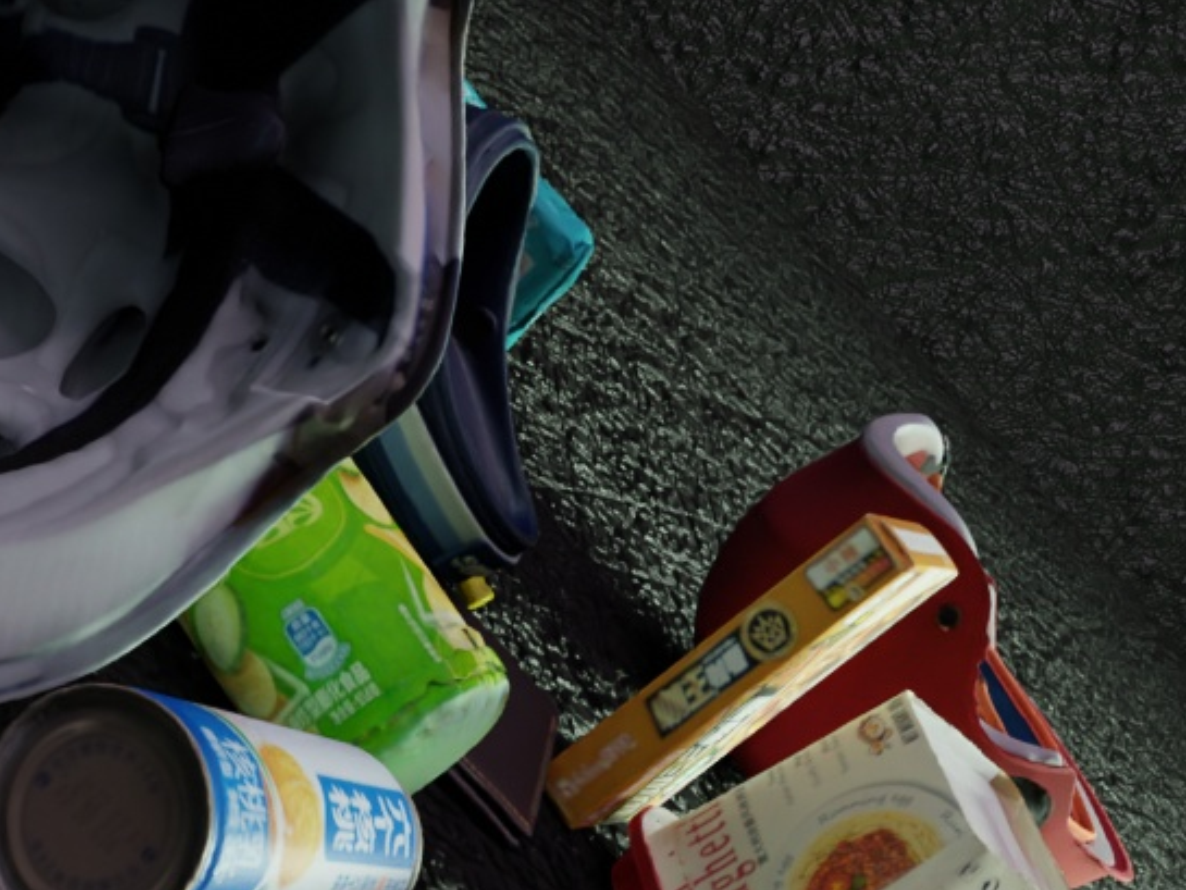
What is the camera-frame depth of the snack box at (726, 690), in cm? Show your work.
Opposite edges: (562, 814), (928, 531)
True size parallel to the image plane ≈ 16.5 cm
Size in the image = √((928 - 562)² + (814 - 531)²) = 463 px
Focal length ≈ 2000 px
Depth = focal length × true size / size in the image = 2000 × 16.5 / 463 = 71.3 cm
